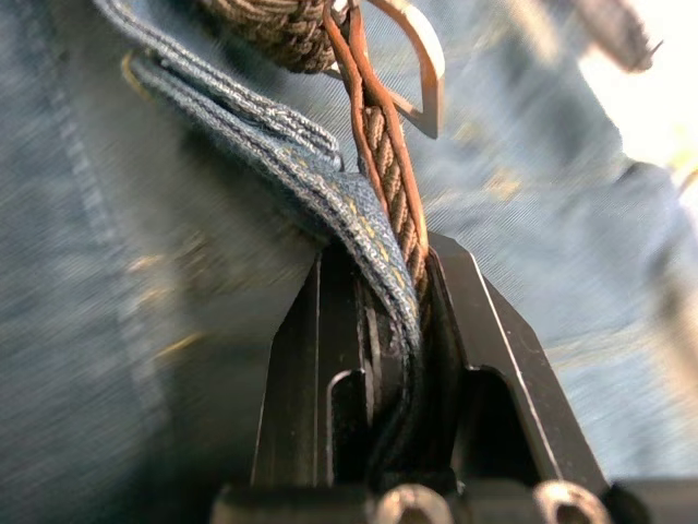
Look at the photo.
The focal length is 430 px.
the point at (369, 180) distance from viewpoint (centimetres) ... 7.8
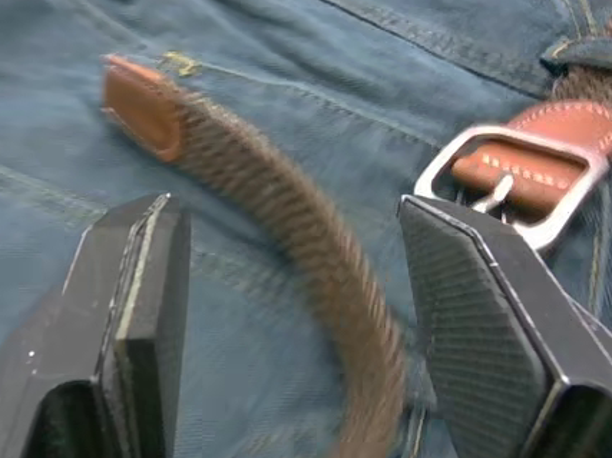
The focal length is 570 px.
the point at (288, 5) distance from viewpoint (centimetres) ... 25.9
